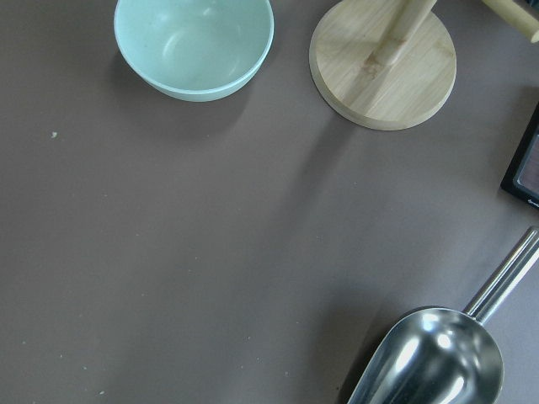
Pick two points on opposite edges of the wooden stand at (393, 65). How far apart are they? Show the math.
Actual span ≈ 14.6 cm
Opposite edges: (310, 65), (455, 65)
Apparent span = 455 − 310 = 145 px
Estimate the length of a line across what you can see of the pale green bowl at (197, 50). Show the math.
Actual span ≈ 12.2 cm
Opposite edges: (120, 50), (268, 50)
Apparent span = 268 − 120 = 148 px
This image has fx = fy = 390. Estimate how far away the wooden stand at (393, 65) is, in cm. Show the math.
Distance = focal length × actual span / apparent span = 390 × 14.6 / 145 = 39.3 cm
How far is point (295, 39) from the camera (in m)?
0.397
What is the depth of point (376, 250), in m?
0.358
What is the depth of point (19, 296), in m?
0.328
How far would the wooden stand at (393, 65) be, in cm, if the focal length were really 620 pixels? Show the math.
Distance = focal length × actual span / apparent span = 620 × 14.6 / 145 = 62.4 cm
